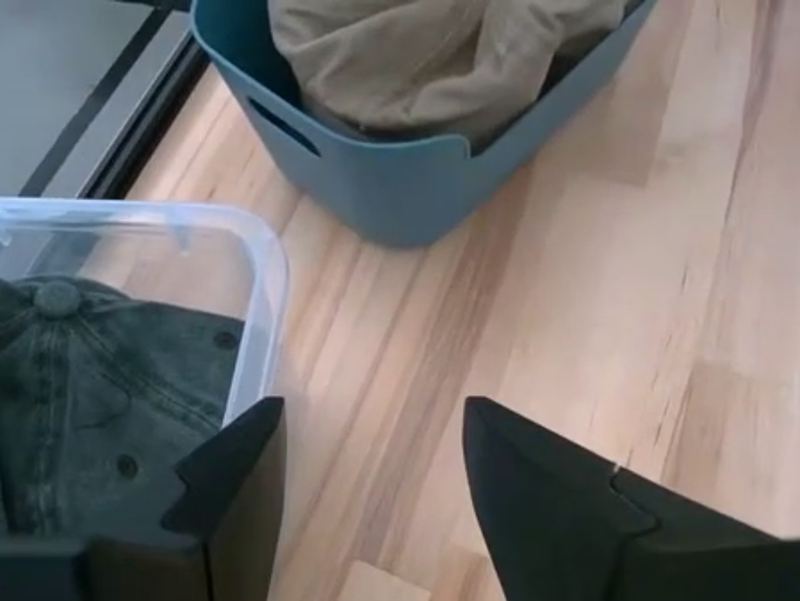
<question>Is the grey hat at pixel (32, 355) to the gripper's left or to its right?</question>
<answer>Looks like left.</answer>
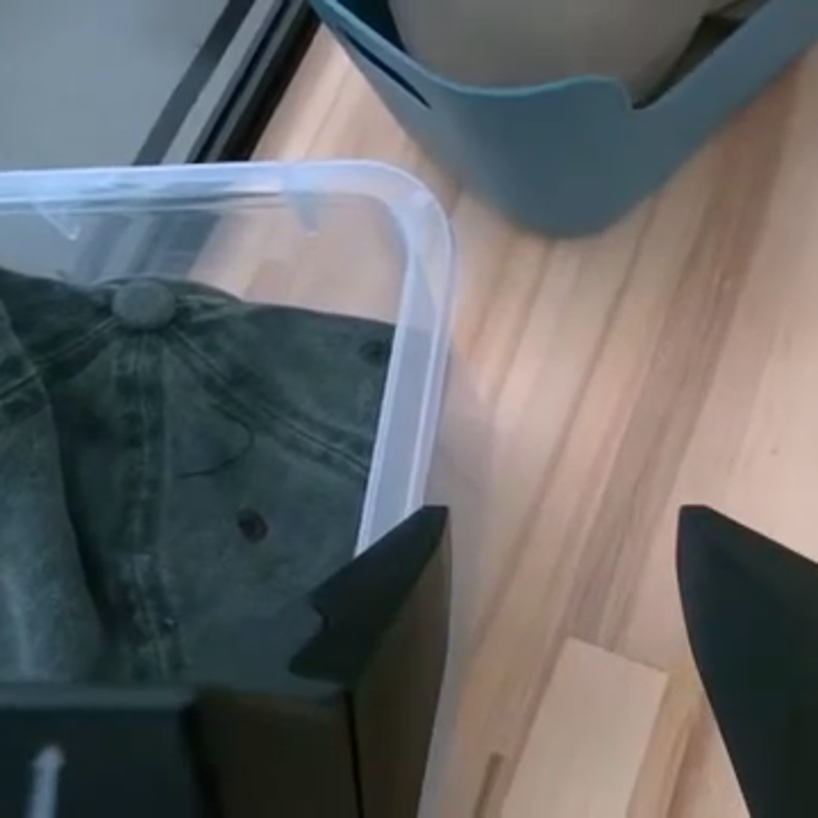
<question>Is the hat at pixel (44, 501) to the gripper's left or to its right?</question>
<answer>Looks like left.</answer>
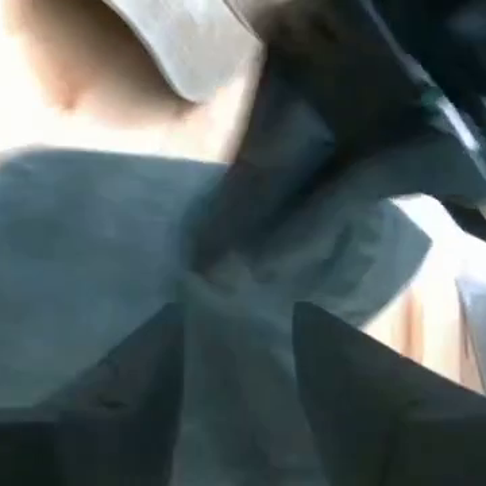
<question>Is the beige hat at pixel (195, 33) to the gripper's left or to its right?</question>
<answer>Looks like left.</answer>
